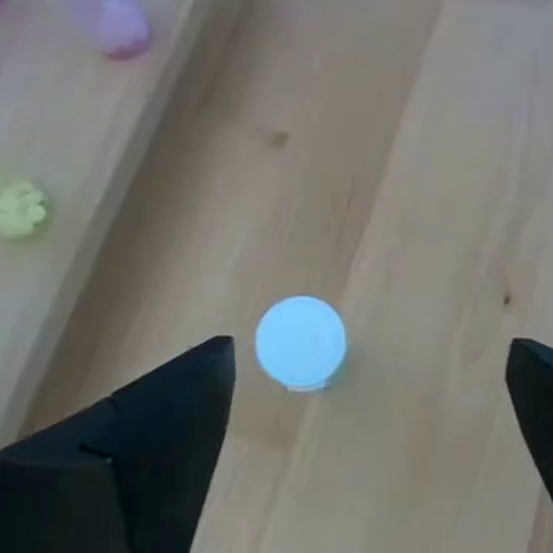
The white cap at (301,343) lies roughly 0.039 meters from the fingertips.
